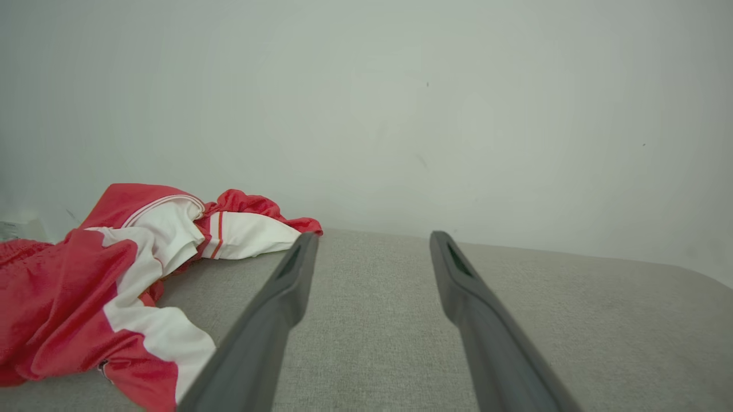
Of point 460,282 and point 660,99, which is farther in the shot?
point 660,99

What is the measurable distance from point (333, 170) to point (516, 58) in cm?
45.6

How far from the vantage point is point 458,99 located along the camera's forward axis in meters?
0.606

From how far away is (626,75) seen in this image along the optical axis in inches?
23.29

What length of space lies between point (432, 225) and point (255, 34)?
57.4 centimetres

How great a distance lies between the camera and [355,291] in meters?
0.297

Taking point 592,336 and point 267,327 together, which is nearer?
point 267,327

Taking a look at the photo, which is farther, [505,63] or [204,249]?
[505,63]

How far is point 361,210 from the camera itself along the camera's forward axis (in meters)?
0.696

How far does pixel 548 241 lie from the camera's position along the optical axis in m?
0.752

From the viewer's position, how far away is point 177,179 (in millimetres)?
655

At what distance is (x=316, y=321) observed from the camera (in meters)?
0.252

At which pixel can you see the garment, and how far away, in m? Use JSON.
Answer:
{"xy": [103, 275], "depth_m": 0.198}

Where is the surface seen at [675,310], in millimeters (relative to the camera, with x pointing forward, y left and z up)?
(345, -408, -148)

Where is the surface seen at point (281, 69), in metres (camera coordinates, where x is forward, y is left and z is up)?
(0.576, 0.167, 0.261)

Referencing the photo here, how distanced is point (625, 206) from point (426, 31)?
0.679 m

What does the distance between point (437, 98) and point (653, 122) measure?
51.9cm

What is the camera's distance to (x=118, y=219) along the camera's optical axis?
0.934ft
